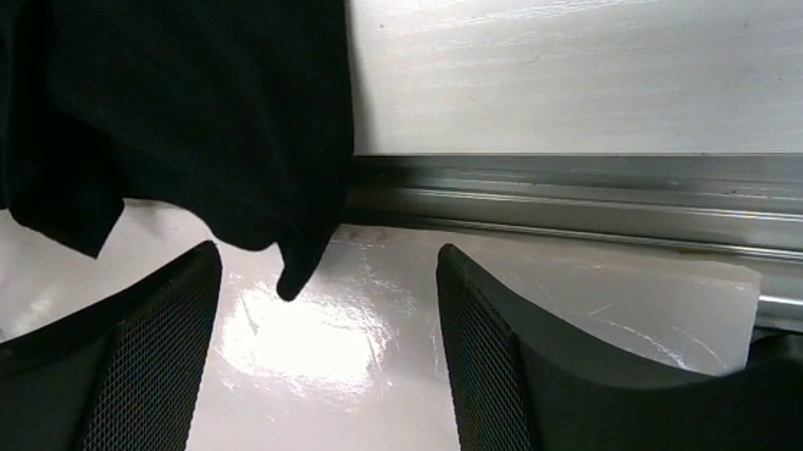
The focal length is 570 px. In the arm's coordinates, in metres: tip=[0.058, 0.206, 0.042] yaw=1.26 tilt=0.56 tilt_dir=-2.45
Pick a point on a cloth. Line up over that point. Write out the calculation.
Cloth: pixel (118, 9)
Going straight down, the gripper lands at: (390, 184)
Gap right in the image ≈ -0.088 m
Gap up in the image ≈ 0.046 m
Image right, in the arm's axes = (cos(yaw), sin(yaw)) = (cos(1.26), sin(1.26)) = (0.306, 0.952)
Image up, in the arm's axes = (-sin(yaw), cos(yaw)) = (-0.952, 0.306)
Move = gap right · image right + gap up · image up = -0.088 · (0.306, 0.952) + 0.046 · (-0.952, 0.306) = (-0.071, -0.070) m
Target = tip + move = (0.058, 0.206) + (-0.071, -0.070) = (-0.013, 0.136) m
Distance to move = √((-0.071)² + (-0.070)²) = 0.100 m
Already lined up (within 0.02 m)? 0.100 ≥ 0.02, so no
